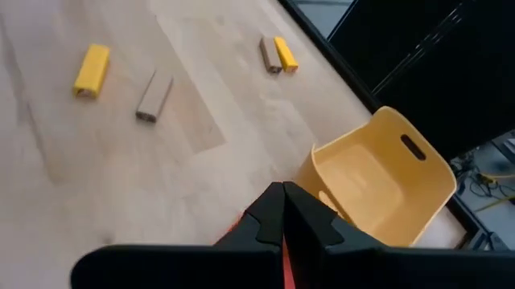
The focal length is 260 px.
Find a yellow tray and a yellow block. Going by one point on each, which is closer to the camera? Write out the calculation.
Yellow tray: pixel (378, 173), depth: about 40.8 cm
Yellow block: pixel (88, 83), depth: about 29.7 cm
Compare the depths: 29.7 < 40.8
Answer: yellow block
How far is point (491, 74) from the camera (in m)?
1.071
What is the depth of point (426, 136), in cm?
138.4
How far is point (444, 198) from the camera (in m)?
0.324
